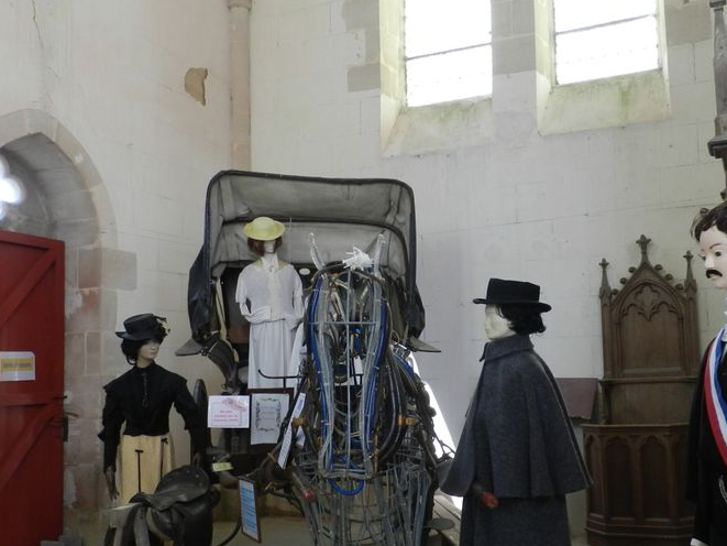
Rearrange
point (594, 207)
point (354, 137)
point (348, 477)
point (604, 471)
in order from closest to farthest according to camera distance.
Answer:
point (348, 477) < point (604, 471) < point (594, 207) < point (354, 137)

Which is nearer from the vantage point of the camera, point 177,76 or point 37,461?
point 37,461

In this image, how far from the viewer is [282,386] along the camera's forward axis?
4522 mm

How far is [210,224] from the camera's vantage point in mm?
4892

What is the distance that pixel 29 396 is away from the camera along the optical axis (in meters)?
5.43

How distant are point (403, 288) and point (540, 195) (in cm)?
174

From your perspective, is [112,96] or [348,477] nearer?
[348,477]

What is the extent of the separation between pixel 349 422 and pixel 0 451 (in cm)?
346

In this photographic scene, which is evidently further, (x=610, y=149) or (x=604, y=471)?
(x=610, y=149)

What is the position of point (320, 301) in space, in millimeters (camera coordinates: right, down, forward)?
(-154, 105, 2855)

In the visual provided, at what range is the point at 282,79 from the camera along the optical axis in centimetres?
734

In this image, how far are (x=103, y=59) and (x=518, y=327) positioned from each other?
4.44 metres

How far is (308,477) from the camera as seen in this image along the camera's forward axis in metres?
2.85

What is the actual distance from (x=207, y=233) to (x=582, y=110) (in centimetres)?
317

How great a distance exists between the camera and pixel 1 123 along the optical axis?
505cm

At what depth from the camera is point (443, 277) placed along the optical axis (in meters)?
6.42

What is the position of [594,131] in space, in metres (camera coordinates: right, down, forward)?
(1.79, -1.09, 5.94)

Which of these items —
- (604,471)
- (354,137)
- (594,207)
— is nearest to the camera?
(604,471)

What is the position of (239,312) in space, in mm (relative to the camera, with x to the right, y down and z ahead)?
(-794, 257, 5078)

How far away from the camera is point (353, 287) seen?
115 inches

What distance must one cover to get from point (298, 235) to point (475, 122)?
2224mm

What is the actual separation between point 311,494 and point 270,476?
2.87 ft

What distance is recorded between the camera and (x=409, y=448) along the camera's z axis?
2.87m
